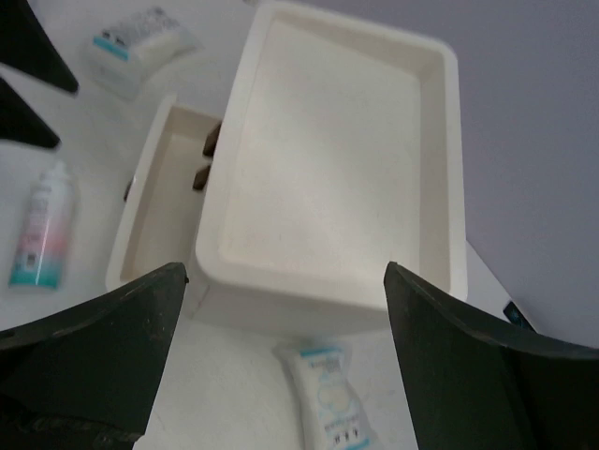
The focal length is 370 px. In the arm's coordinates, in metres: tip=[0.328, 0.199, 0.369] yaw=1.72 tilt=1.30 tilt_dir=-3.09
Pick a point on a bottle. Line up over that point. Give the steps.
Bottle: at (40, 257)
Going straight down, the gripper lands at: (207, 345)
Error right in the picture ≈ -0.189 m
Error up in the picture ≈ 0.080 m
Picture right, in the arm's axes = (cos(yaw), sin(yaw)) = (cos(1.72), sin(1.72)) = (-0.149, 0.989)
Picture up, in the arm's axes = (-sin(yaw), cos(yaw)) = (-0.989, -0.149)
Move = error right × picture right + error up × picture up = -0.189 × (-0.149, 0.989) + 0.080 × (-0.989, -0.149) = (-0.051, -0.199) m
Target = tip + move = (0.328, 0.199) + (-0.051, -0.199) = (0.277, 0.000) m
Distance to move = √((-0.051)² + (-0.199)²) = 0.205 m
Already lined up (within 0.02 m)? 0.205 ≥ 0.02, so no
